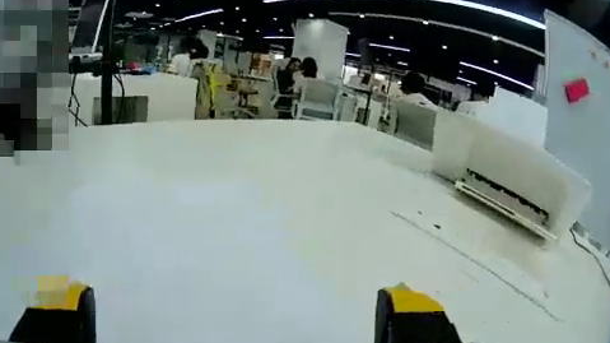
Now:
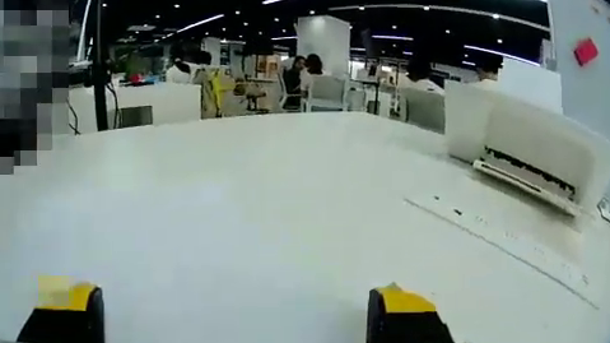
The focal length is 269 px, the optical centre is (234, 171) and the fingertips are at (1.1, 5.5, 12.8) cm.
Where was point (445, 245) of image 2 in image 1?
[424, 255]
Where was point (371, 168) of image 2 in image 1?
[364, 182]
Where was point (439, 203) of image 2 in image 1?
[422, 217]
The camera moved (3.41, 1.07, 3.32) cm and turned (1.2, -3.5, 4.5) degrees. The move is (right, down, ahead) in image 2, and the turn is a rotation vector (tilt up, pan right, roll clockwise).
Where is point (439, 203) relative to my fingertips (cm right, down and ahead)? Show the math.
Match in image 1: (422, 217)
Lens distortion: too large to triangulate
Depth ≈ 22.7 cm
Right of the camera ≈ 22.2 cm
Down from the camera ≈ 3.5 cm
Offset = (right, down, depth) - fingertips = (22.2, 3.5, 22.7) - (1.1, 5.5, 12.8) = (21.1, -2.0, 9.9) cm
Would the fingertips close on that exact spot? no
